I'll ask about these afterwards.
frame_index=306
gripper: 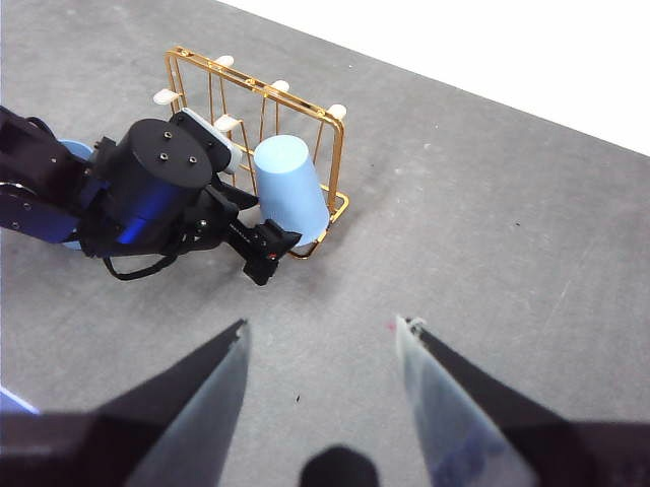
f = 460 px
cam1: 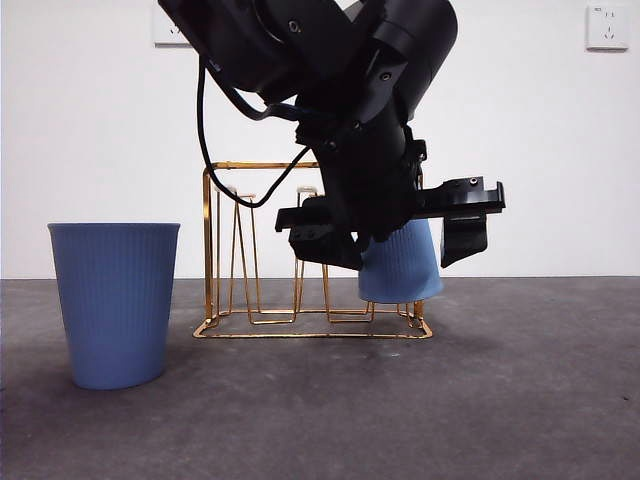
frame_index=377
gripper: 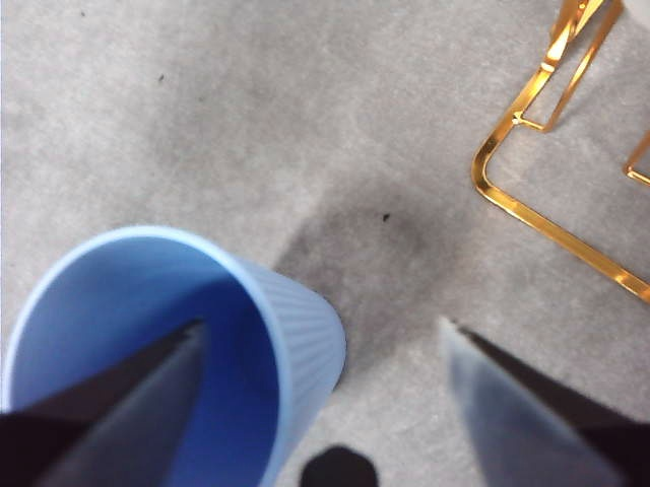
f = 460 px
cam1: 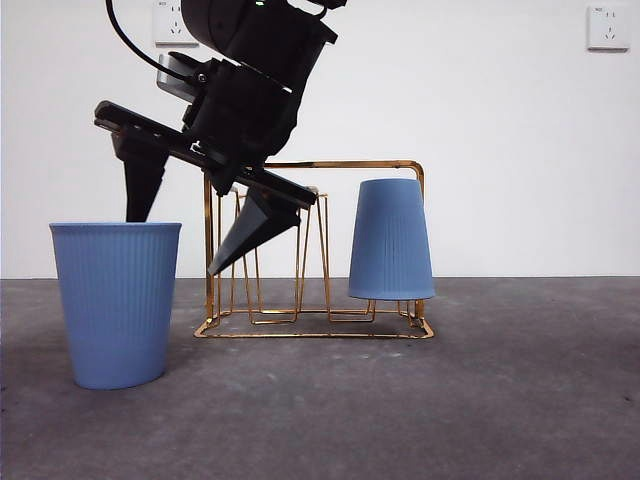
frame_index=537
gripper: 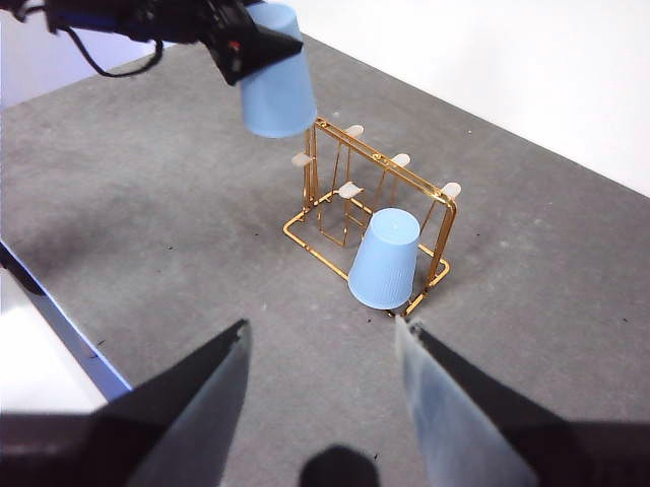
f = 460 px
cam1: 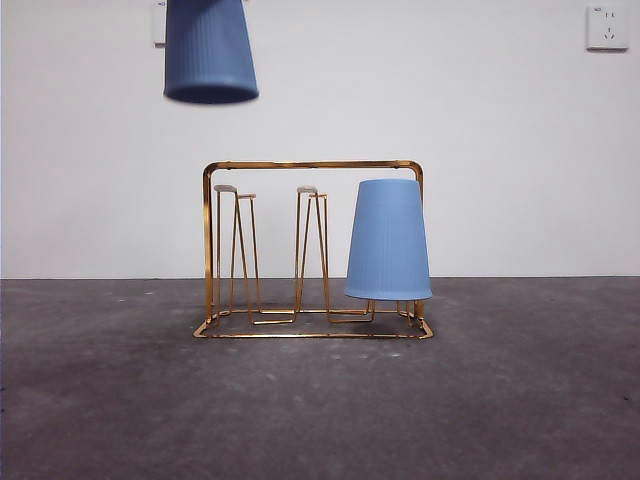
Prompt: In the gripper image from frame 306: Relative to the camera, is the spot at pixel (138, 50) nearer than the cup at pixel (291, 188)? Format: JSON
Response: {"result": false}

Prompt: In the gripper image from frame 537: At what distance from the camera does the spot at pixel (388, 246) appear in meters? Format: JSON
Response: {"result_m": 0.492}

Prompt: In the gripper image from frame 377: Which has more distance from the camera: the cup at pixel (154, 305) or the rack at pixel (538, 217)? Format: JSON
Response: {"result": "rack"}

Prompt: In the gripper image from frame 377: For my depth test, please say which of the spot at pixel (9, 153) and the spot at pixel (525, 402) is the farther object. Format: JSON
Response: {"result": "spot at pixel (9, 153)"}

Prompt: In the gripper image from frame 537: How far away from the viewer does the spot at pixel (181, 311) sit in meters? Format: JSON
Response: {"result_m": 0.581}

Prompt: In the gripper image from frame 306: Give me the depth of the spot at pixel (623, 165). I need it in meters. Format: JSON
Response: {"result_m": 0.747}

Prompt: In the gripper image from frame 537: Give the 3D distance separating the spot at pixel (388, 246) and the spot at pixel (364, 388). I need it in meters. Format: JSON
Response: {"result_m": 0.172}

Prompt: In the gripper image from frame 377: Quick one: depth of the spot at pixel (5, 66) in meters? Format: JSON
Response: {"result_m": 0.272}

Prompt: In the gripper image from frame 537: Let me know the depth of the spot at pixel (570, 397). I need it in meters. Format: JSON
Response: {"result_m": 0.542}

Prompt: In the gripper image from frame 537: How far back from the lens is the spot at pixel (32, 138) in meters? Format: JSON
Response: {"result_m": 0.768}

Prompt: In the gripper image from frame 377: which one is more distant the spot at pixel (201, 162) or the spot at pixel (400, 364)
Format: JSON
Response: {"result": "spot at pixel (201, 162)"}

